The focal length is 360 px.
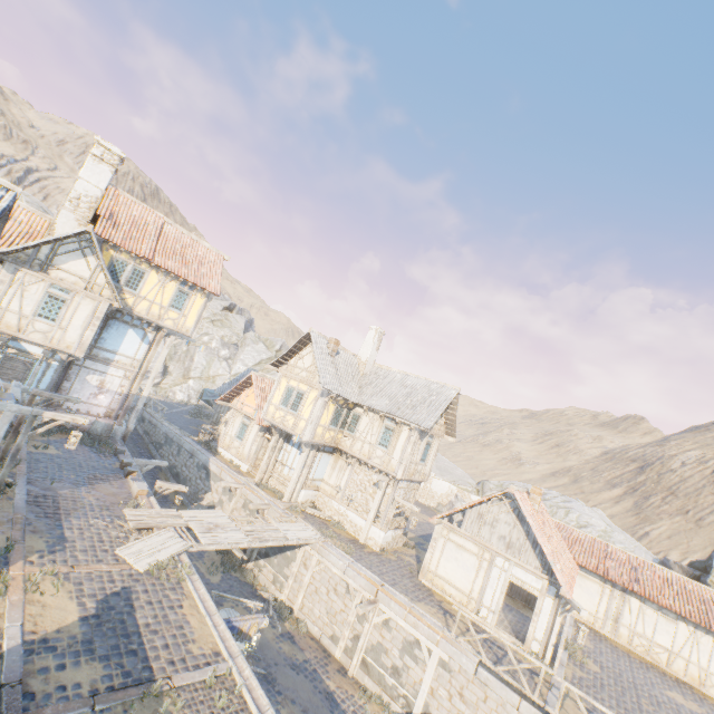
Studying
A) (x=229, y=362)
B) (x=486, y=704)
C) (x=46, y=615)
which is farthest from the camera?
(x=229, y=362)

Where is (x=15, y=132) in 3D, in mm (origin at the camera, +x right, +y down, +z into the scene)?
(-75727, -49785, 79062)

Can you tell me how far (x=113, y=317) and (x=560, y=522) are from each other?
1240 inches

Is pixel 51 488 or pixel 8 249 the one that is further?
pixel 8 249

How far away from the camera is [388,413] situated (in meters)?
20.5

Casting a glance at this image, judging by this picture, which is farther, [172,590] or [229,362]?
[229,362]

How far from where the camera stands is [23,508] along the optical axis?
11094 mm

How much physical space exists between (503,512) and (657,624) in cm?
1210

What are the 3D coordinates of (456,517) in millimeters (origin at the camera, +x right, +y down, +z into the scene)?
(4921, 7890, 17594)

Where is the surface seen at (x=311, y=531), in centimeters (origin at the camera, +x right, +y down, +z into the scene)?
(-222, 857, 1753)

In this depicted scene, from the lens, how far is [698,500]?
51.1 m

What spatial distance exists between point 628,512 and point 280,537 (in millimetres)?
61184

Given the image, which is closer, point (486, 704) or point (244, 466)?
point (486, 704)

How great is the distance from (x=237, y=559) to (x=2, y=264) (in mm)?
17992

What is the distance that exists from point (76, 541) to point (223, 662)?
587 cm

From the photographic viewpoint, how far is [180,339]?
21750 millimetres

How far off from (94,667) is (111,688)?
2.03 ft

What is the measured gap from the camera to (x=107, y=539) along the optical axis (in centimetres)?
1129

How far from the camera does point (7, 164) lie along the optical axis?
70.4 metres

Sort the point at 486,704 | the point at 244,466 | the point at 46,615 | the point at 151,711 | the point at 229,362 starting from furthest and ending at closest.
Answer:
the point at 229,362
the point at 244,466
the point at 486,704
the point at 46,615
the point at 151,711

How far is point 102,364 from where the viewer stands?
19.4 m

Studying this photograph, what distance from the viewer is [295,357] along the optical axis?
22.2 metres

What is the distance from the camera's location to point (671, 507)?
51.9m
